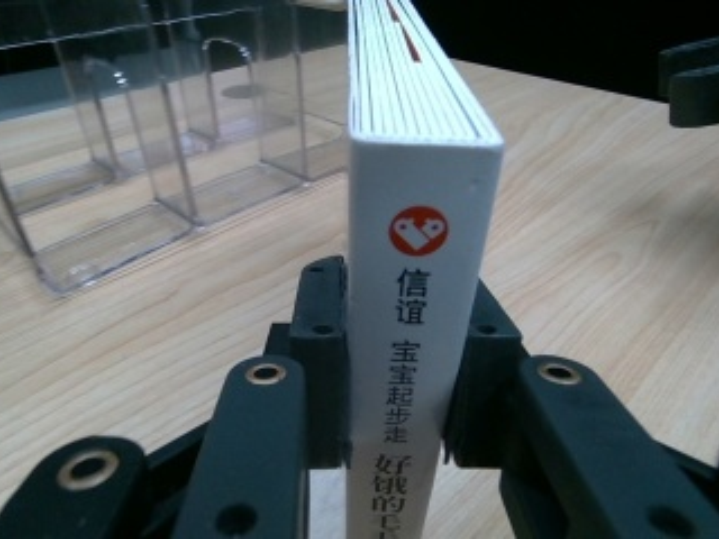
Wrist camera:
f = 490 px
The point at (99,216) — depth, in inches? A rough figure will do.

11

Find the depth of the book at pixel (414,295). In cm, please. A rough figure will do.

7

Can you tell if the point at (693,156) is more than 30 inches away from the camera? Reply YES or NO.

NO

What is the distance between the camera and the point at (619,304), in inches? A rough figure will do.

9

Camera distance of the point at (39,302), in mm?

223

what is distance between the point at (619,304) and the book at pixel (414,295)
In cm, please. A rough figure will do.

20

